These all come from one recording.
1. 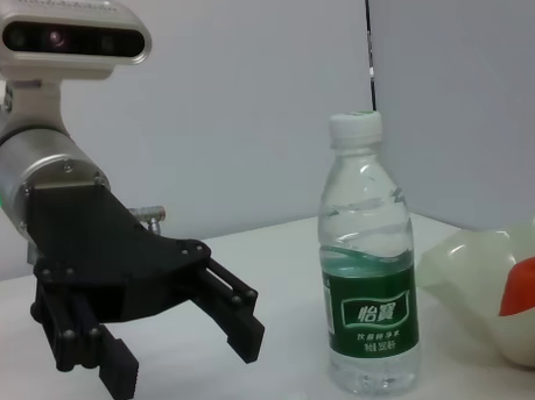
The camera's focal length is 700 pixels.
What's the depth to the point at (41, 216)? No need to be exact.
15 inches

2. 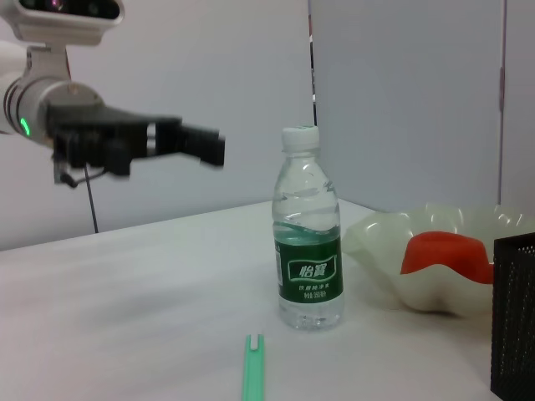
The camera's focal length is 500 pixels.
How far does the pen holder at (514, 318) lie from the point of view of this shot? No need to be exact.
12 inches

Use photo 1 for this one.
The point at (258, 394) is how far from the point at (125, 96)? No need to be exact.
18 inches

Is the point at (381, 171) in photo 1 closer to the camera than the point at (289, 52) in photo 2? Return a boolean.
True

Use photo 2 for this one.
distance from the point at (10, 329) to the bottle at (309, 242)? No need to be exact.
12 inches

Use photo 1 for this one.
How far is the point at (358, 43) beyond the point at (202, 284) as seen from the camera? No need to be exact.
21 inches

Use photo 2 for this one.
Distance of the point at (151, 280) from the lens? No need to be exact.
23 inches

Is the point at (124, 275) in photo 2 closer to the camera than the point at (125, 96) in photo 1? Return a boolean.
True

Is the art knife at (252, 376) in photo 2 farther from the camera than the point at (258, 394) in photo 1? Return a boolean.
False

